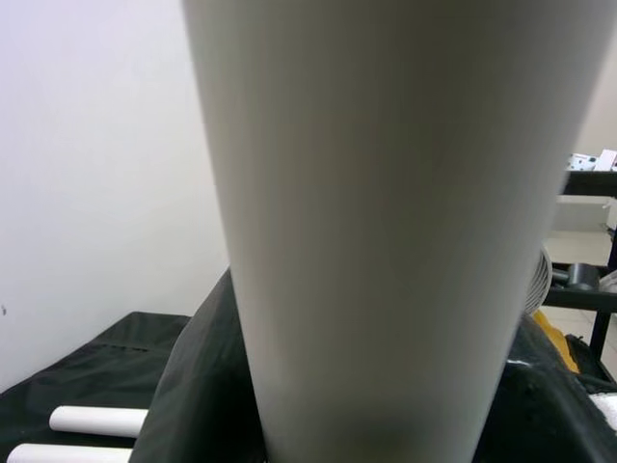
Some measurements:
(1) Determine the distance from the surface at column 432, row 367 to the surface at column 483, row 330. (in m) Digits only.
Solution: 0.009
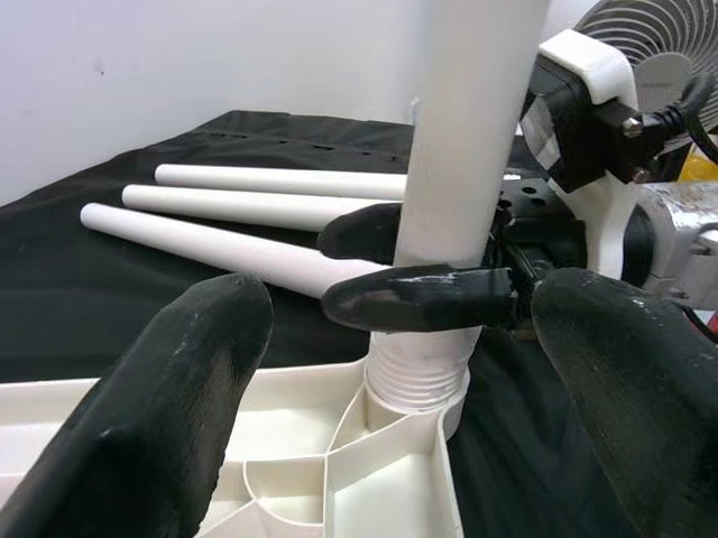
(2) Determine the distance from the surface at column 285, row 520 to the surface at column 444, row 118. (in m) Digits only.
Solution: 0.177
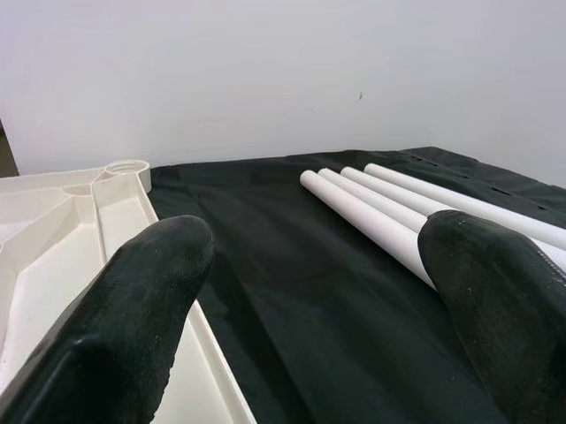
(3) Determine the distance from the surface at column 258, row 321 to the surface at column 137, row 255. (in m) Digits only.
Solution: 0.224
